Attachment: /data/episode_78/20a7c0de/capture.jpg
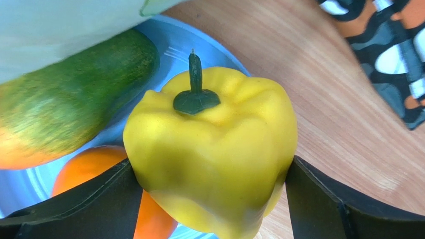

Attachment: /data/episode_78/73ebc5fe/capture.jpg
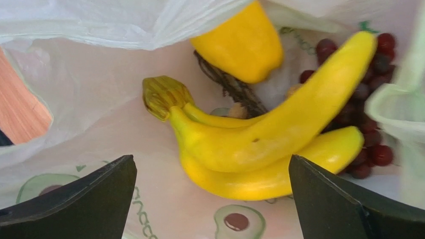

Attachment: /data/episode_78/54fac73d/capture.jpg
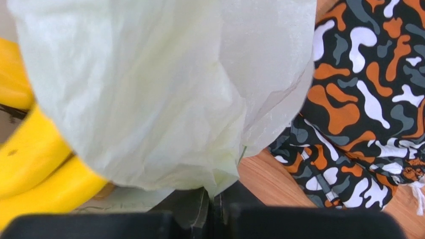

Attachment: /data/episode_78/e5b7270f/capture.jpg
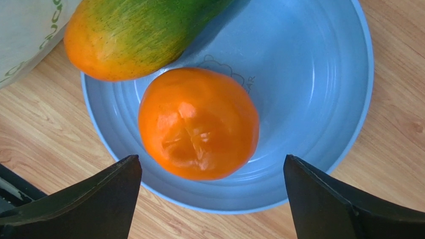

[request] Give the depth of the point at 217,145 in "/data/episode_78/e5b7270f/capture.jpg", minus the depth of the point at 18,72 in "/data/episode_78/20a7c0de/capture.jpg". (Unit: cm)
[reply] 3.3 centimetres
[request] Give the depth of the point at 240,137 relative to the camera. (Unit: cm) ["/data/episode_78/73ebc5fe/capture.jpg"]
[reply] 20.3 centimetres
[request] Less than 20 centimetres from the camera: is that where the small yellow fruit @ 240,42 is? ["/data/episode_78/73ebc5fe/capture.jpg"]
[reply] no
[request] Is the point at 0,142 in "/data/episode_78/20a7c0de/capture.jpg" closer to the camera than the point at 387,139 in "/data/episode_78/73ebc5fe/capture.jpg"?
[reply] yes
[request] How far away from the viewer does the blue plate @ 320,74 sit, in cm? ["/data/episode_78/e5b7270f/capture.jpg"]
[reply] 19.5 centimetres
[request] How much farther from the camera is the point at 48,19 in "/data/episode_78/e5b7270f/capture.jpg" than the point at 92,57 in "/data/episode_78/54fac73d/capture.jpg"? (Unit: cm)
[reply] 3.7 centimetres
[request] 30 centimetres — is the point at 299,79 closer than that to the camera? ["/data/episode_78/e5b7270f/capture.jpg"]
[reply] yes
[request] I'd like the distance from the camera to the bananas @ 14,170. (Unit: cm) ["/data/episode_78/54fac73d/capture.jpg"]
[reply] 16.5 centimetres
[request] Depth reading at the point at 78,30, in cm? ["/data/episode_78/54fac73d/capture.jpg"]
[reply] 10.7 centimetres
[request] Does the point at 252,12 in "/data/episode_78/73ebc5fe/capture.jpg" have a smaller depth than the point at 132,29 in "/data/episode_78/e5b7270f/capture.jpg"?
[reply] no
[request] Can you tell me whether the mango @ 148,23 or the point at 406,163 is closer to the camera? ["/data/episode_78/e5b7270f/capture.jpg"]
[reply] the mango @ 148,23
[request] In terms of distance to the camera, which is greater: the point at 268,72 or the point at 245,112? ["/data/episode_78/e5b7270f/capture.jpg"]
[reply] the point at 268,72
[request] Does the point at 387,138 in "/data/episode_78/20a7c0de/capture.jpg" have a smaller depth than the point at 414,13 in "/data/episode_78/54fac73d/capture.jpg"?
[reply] yes
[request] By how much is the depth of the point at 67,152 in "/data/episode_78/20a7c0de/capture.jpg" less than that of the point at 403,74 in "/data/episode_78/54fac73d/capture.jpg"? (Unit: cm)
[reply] 16.1 centimetres
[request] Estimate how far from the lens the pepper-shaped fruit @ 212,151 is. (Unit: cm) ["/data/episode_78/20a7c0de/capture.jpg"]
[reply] 10.1 centimetres
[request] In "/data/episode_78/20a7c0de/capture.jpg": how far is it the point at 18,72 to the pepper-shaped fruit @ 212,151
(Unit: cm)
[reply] 10.2 centimetres
